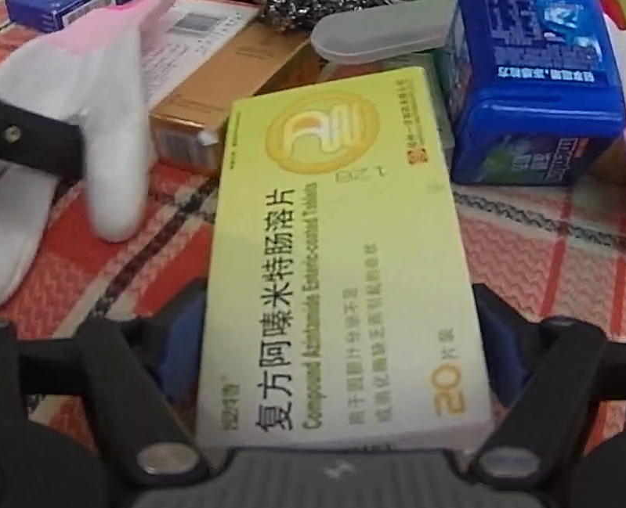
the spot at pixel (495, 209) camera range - 7.8 in
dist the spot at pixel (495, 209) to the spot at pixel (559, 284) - 1.5 in
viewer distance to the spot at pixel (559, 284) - 6.8 in
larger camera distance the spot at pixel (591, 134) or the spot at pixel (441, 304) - the spot at pixel (591, 134)
